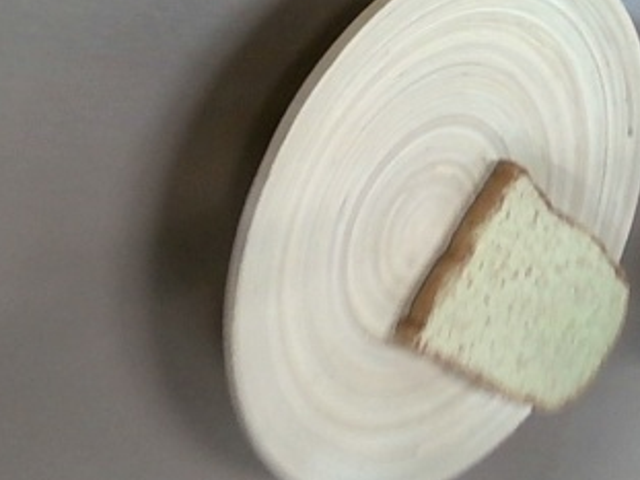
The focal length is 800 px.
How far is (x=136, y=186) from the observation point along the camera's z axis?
0.32 metres

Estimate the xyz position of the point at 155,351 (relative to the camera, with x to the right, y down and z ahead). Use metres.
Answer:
(-0.075, 0.050, 0.356)

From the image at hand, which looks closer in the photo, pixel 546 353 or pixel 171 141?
pixel 171 141

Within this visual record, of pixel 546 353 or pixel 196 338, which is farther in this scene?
pixel 546 353

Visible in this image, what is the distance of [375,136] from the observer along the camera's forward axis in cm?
37.4

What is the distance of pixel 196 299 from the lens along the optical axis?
363 mm

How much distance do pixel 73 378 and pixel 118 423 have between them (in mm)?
36

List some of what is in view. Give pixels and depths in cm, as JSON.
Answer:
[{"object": "plate", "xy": [342, 367], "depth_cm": 41.2}]

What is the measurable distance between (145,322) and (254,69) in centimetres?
12.0

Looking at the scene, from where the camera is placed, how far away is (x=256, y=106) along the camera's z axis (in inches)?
13.80

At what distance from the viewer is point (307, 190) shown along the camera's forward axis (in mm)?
348

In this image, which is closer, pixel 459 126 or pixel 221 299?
pixel 221 299

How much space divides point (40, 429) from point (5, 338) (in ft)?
0.15

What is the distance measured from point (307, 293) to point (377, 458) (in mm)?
124

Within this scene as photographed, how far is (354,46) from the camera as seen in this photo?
12.76 inches

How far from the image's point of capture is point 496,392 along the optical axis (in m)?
0.50

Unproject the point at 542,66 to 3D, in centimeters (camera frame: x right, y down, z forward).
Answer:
(11.5, -9.0, 42.5)

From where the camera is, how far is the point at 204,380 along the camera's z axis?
38.1 centimetres
